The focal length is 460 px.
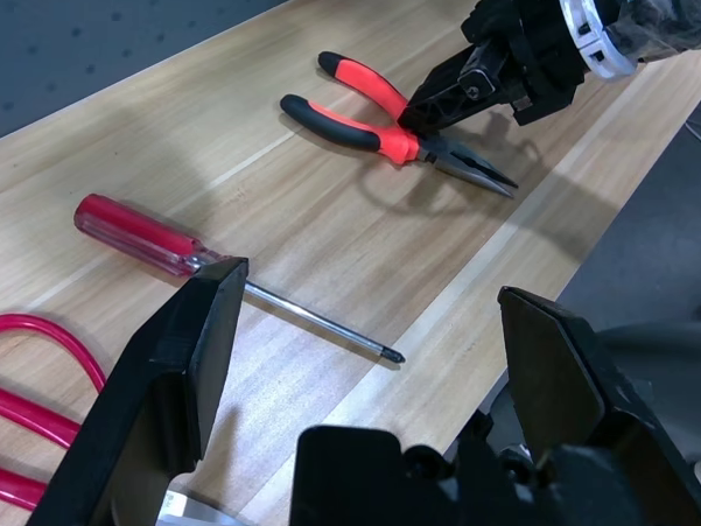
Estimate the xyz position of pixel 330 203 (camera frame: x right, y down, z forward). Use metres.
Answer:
(-0.012, -0.035, 0.276)

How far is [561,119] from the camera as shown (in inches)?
13.07

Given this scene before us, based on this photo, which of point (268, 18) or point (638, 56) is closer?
point (638, 56)

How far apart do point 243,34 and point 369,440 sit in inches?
13.73

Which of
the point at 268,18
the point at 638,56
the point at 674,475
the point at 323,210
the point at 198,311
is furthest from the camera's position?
the point at 268,18

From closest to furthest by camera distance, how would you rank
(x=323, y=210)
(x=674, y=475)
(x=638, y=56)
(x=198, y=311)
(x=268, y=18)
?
(x=674, y=475), (x=198, y=311), (x=638, y=56), (x=323, y=210), (x=268, y=18)

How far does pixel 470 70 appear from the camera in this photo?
0.23 meters

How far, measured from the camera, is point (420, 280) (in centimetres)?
25.7

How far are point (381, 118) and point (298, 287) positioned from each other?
13.9 cm

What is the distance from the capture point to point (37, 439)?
0.20 meters

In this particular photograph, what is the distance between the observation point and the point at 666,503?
0.07 metres

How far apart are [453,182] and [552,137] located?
91 millimetres

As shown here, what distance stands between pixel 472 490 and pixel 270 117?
11.34 inches

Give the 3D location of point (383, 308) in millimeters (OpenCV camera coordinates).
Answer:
(17, 25, 246)

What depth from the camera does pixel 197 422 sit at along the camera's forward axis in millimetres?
80

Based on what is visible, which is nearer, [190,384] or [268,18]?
[190,384]

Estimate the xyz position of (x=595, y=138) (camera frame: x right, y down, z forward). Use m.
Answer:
(0.175, -0.089, 0.327)

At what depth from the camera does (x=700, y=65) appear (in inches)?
14.97

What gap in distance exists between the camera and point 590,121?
0.33m

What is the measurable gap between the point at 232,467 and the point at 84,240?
0.15 meters

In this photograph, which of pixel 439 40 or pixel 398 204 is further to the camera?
pixel 439 40

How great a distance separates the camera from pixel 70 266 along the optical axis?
241 mm

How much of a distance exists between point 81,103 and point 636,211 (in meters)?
1.23
